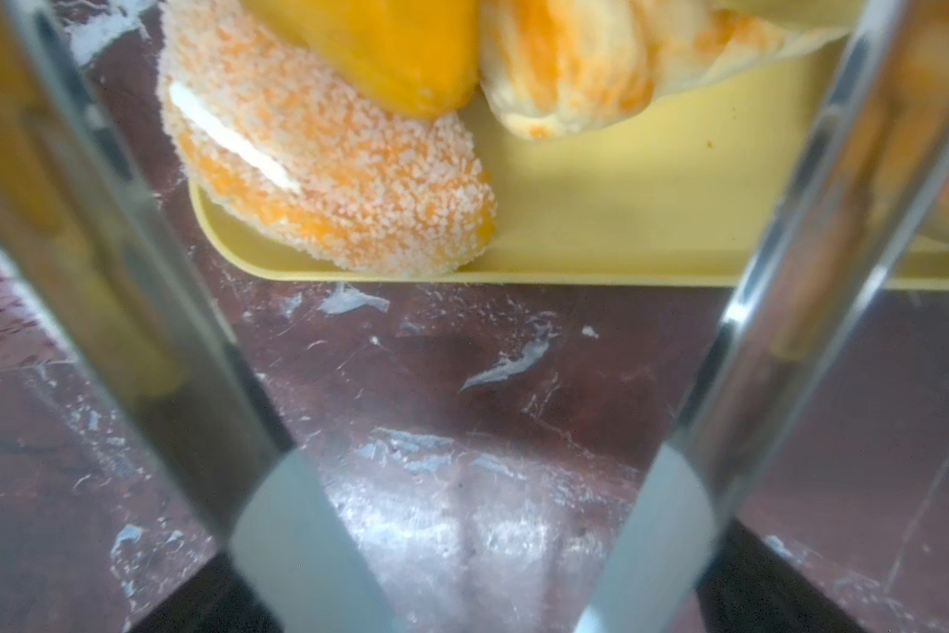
- Give me the side offset to the sugar-crusted bun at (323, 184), measured from the fingertips.
- Left: 42 mm
- please estimate depth for the sugar-crusted bun
- 99 mm
- Up-down offset from the TCP line to the sugar-crusted bun, per the wrist camera?
- Up: 65 mm
